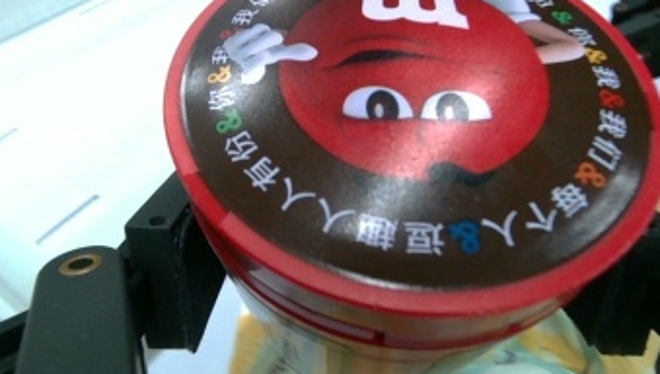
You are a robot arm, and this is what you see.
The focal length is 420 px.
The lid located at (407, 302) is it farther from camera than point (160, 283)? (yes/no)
no
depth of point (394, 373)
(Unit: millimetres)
68 mm
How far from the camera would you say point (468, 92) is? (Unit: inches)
2.4 in
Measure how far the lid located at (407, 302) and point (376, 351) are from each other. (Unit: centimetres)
1.5 cm
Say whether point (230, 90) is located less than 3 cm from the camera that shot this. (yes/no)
no
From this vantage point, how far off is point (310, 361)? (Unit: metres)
0.073 m
